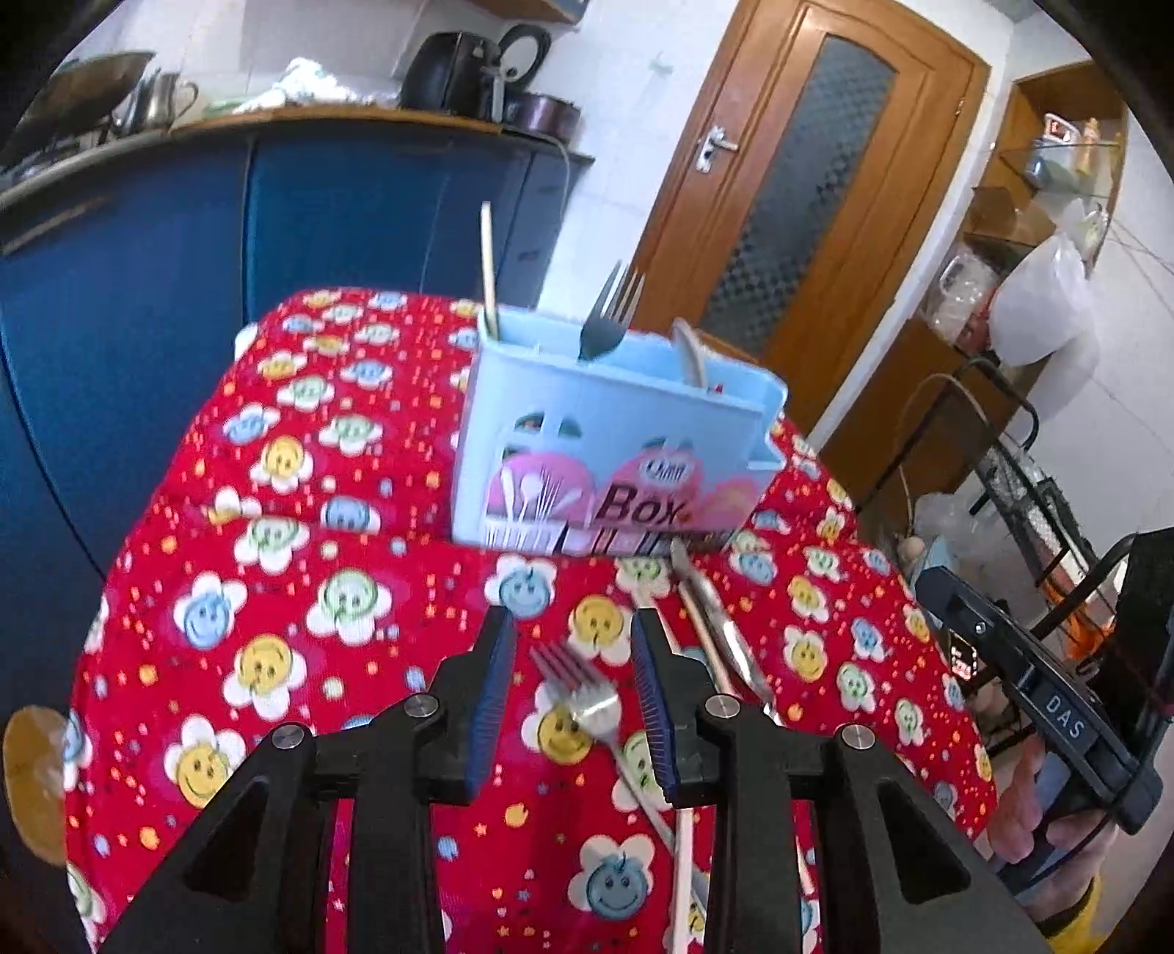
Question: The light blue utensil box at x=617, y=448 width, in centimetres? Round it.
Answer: Maybe 13 centimetres.

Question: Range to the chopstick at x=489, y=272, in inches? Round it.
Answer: 8 inches from the camera.

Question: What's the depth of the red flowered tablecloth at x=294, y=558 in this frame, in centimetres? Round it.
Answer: 19 centimetres, roughly.

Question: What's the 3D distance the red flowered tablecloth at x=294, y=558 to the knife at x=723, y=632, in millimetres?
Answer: Straight line: 228 millimetres.

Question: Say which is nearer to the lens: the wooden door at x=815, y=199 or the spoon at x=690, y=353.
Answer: The spoon, it seems.

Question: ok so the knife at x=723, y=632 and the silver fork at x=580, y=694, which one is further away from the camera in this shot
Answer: It's the knife.

